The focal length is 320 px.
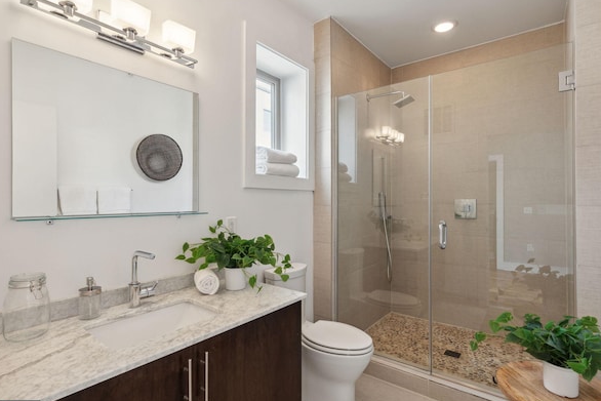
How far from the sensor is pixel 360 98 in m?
2.54

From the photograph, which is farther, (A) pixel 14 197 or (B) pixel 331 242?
(B) pixel 331 242

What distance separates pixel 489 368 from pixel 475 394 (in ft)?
1.12

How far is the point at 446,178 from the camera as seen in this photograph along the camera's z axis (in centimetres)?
240

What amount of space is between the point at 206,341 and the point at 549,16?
320cm

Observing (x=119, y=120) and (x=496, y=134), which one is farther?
(x=496, y=134)

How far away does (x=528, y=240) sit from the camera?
2106 millimetres

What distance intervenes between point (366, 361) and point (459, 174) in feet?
4.86

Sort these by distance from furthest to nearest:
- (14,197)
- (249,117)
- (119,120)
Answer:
1. (249,117)
2. (119,120)
3. (14,197)

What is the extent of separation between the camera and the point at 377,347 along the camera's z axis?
7.89 ft

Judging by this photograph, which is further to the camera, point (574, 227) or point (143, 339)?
point (574, 227)

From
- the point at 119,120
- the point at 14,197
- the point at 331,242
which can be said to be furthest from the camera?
the point at 331,242

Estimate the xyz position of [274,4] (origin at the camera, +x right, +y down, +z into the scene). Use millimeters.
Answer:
(-177, -1315, 2180)

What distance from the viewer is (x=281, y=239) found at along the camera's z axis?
2218 millimetres

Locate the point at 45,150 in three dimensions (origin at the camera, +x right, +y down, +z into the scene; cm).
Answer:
(-95, -19, 120)

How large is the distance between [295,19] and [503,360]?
9.09 feet

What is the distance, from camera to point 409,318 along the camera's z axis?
2628 millimetres

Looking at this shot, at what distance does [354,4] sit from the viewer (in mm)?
2290

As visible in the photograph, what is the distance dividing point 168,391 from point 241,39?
6.01ft

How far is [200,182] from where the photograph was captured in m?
1.71

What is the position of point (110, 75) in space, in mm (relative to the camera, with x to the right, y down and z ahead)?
(-821, -539, 1387)

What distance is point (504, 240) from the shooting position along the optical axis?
2.26 metres

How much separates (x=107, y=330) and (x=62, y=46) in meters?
1.12
